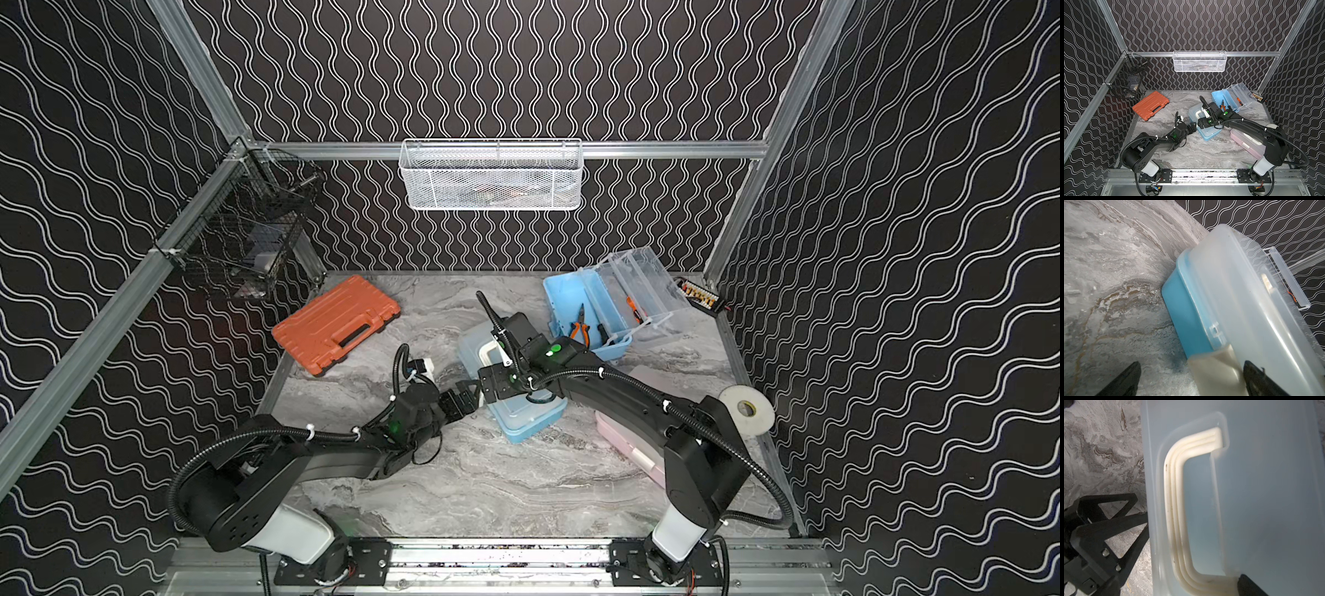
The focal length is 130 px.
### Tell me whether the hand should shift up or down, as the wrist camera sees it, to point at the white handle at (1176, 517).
up

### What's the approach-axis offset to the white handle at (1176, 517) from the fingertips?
~31 mm

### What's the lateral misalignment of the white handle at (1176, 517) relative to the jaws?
4 mm left

